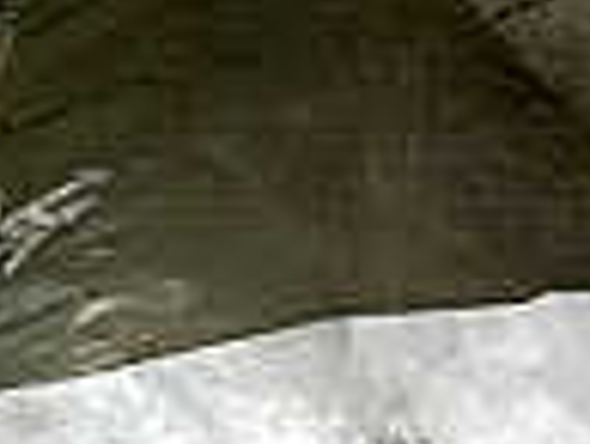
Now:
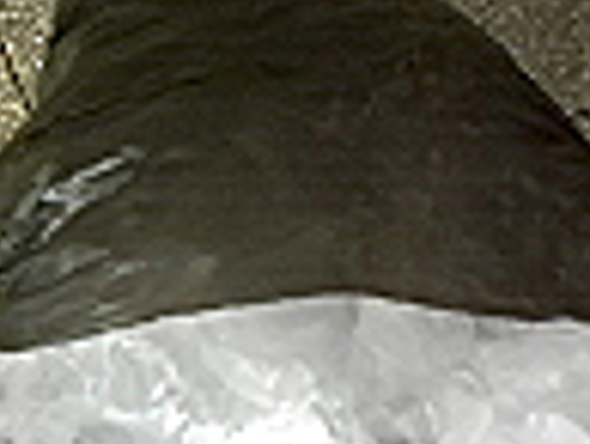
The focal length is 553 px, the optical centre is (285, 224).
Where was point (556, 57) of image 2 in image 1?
out of view
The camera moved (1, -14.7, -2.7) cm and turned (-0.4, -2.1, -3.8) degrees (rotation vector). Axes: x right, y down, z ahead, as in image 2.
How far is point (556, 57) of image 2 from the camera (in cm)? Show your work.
In image 1: out of view, so can't triangulate
Depth: about 75.6 cm
